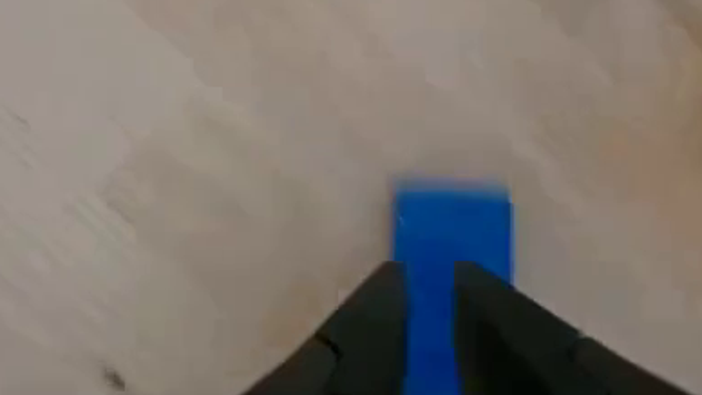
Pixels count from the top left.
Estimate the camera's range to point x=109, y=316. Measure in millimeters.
175 mm

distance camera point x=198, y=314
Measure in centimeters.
17.7 cm

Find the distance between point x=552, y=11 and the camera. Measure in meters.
0.202 m

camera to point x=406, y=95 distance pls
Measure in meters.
0.192 m

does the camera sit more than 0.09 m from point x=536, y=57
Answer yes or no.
yes

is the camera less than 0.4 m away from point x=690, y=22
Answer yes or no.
yes

